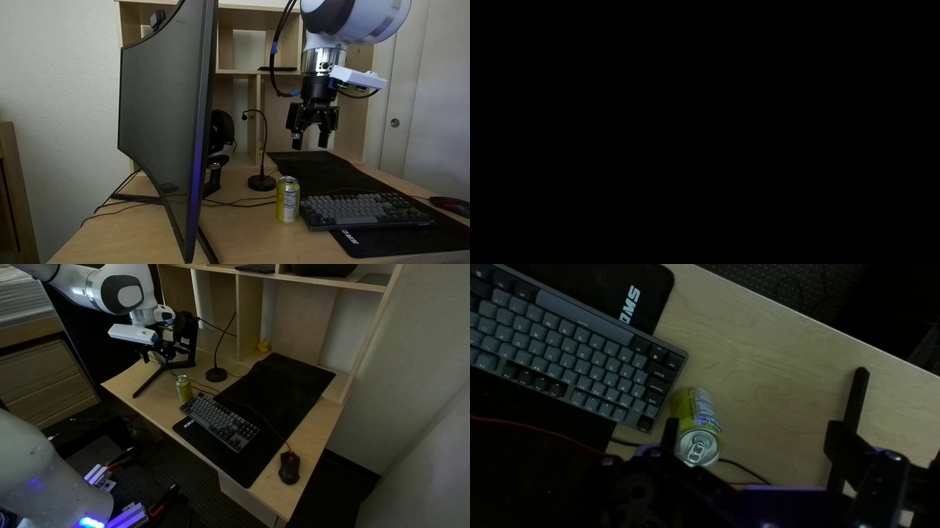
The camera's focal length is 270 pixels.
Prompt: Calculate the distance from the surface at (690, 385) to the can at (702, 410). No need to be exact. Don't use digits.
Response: nine centimetres

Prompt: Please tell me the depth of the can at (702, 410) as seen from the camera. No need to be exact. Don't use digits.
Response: thirty-three centimetres

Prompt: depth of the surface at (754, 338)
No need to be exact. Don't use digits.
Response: thirty-nine centimetres

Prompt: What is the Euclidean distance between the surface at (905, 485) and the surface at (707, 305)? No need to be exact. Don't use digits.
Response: thirty-three centimetres

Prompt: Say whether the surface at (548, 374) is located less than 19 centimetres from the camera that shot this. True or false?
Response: false

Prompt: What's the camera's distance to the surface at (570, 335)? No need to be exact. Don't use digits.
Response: thirty-four centimetres

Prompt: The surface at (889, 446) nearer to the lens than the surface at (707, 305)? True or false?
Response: false

